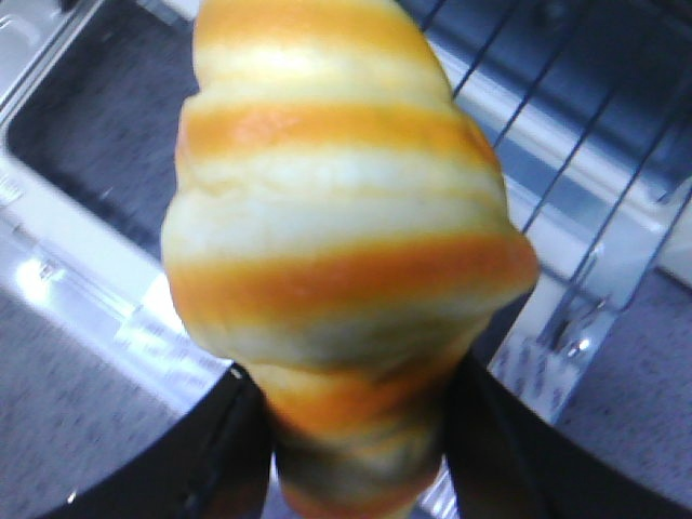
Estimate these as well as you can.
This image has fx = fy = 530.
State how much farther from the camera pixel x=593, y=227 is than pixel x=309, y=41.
approx. 14.3cm

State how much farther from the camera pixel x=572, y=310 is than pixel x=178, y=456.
approx. 14.5cm

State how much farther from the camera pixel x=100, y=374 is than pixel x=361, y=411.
approx. 16.0cm

